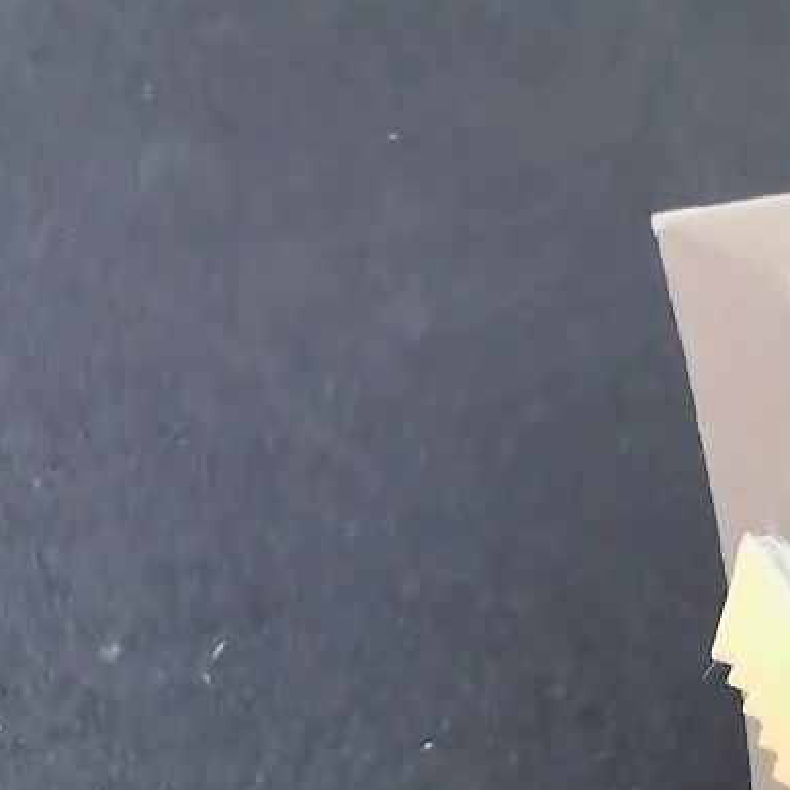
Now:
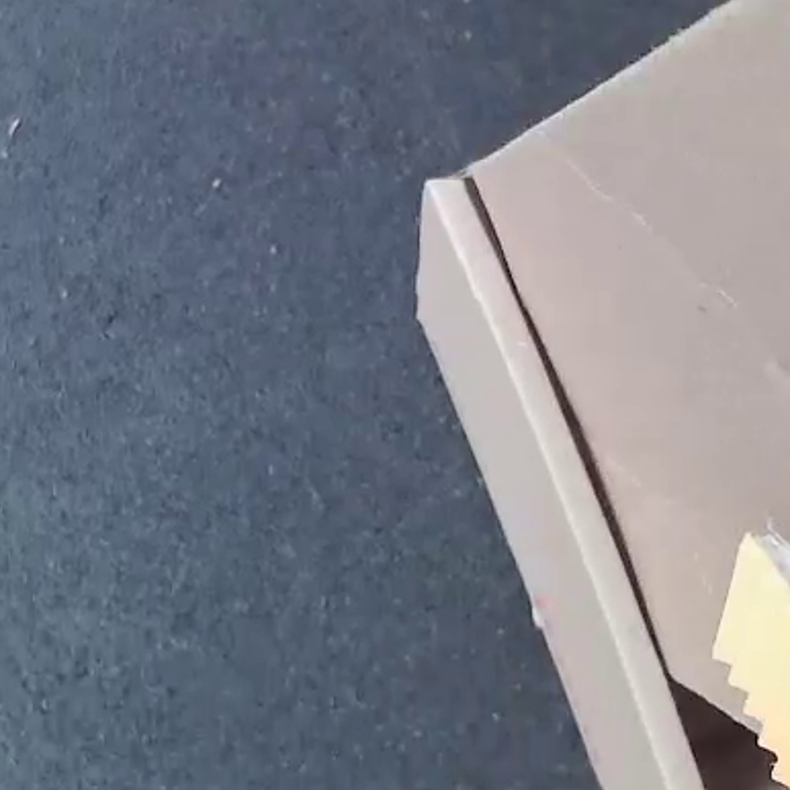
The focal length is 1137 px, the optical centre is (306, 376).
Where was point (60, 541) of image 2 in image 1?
out of view
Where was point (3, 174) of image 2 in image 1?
[201, 701]
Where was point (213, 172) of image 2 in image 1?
[425, 736]
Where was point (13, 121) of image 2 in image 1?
[217, 644]
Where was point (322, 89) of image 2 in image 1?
[542, 660]
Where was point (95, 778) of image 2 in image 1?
out of view
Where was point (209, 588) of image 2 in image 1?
out of view
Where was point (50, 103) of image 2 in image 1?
[259, 632]
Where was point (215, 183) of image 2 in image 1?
[426, 747]
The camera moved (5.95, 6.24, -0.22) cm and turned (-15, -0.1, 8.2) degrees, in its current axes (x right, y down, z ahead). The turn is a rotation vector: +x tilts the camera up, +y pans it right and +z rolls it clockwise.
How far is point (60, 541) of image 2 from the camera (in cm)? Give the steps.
In image 1: out of view, so can't triangulate
Estimated depth ≈ 26.9 cm
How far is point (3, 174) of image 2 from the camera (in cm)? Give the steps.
In image 1: (201, 701)
Lens distortion: too large to triangulate
Estimated depth ≈ 27.9 cm
